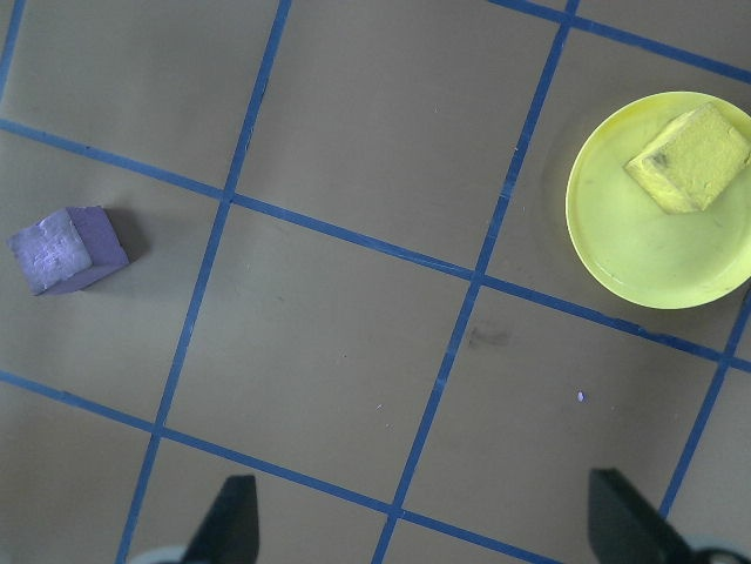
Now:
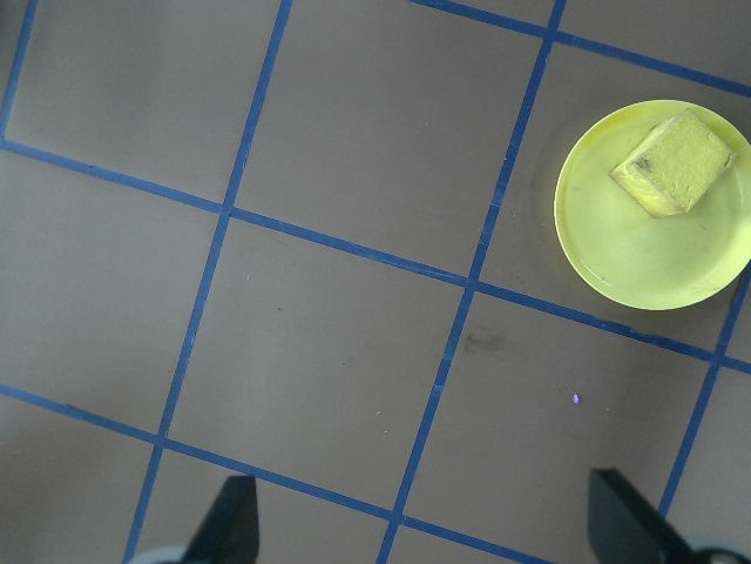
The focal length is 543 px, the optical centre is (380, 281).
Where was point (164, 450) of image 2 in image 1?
[162, 439]
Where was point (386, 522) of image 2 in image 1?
[385, 515]
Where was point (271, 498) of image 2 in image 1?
[269, 490]
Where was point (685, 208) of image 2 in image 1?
[702, 206]
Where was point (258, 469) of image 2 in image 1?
[256, 460]
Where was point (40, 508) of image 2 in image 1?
[36, 494]
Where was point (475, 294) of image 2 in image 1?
[481, 288]
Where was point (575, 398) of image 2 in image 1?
[580, 397]
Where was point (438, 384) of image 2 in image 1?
[441, 379]
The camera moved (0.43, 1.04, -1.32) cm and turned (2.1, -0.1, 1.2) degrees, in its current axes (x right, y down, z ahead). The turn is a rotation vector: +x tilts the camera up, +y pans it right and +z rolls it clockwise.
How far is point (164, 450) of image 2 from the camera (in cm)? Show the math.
Match in image 1: (162, 439)
Lens distortion: small
Corrected for the turn = (162, 439) rotated by (-2.1, 0.1, -1.2) degrees = (164, 465)
Parallax in y = 465 - 450 = 15 px
Pixels from centre = 465 - 281 = 184 px
Depth = (focal length * move down - pixels from centre * move ahead) / parallax = (543 * 1.04 - 184 * (-1.32)) / 15 = (564.72 - (-242.88)) / 15 = 807.6 / 15 = 53.8 cm
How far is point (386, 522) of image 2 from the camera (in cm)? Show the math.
Match in image 1: (385, 515)
Lens distortion: small
Corrected for the turn = (385, 515) rotated by (-2.1, 0.1, -1.2) degrees = (391, 539)
Parallax in y = 539 - 522 = 17 px
Pixels from centre = 539 - 281 = 258 px
Depth = (focal length * move down - pixels from centre * move ahead) / parallax = (543 * 1.04 - 258 * (-1.32)) / 17 = (564.72 - (-340.56)) / 17 = 905.28 / 17 = 53.3 cm
